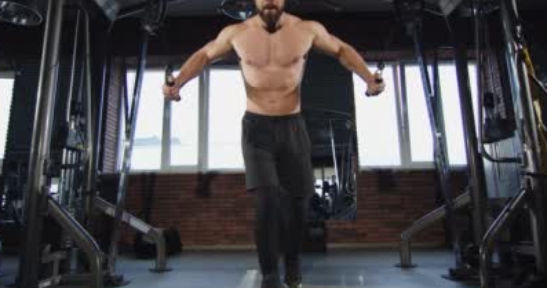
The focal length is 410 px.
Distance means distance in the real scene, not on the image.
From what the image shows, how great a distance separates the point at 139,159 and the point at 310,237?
2.93 metres

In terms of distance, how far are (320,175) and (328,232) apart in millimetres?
1078

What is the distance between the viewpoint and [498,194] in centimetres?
458

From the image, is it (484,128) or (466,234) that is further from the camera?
(466,234)

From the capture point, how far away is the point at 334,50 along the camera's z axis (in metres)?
2.20

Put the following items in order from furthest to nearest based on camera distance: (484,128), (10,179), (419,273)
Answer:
(10,179)
(419,273)
(484,128)

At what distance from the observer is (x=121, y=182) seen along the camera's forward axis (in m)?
2.88

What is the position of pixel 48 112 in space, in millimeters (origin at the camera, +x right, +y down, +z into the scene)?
(-1298, -184, 2345)

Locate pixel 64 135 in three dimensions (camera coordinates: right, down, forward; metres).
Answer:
(-1.35, -0.05, 2.62)

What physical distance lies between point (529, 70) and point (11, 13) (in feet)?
12.1

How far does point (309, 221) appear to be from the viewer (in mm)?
4964

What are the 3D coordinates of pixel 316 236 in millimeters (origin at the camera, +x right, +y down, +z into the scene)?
(558, 1208, 5420)

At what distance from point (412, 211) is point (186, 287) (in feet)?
13.4

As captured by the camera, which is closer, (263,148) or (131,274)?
(263,148)

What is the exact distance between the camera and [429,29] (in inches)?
230

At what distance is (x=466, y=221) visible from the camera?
219 inches

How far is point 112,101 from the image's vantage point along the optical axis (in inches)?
253

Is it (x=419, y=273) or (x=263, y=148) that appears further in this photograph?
(x=419, y=273)

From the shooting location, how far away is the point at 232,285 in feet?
8.72

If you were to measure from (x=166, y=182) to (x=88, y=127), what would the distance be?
3120 millimetres

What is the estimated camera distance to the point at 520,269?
2.31 meters

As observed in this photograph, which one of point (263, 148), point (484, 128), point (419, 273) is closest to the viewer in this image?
point (263, 148)

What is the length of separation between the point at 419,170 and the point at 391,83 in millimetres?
1518
